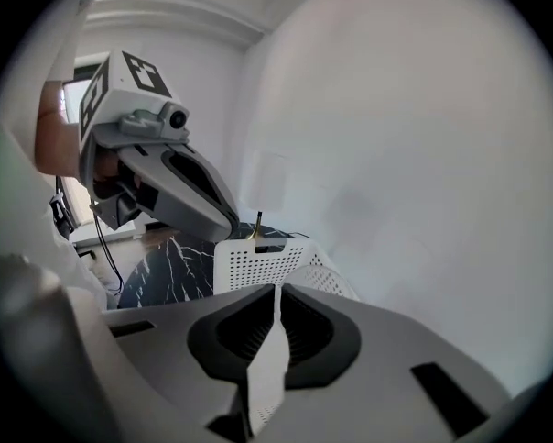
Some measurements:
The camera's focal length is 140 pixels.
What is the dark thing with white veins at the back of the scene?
A marble-look tabletop
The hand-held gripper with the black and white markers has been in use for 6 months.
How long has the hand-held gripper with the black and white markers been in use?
It has been in use for 6 months.
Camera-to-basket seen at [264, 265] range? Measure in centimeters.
About 36.3 cm.
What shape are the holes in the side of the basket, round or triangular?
Round
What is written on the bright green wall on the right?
The wall on the right is white, not bright green, and has no writing on it.
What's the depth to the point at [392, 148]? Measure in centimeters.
33.9 cm or so.
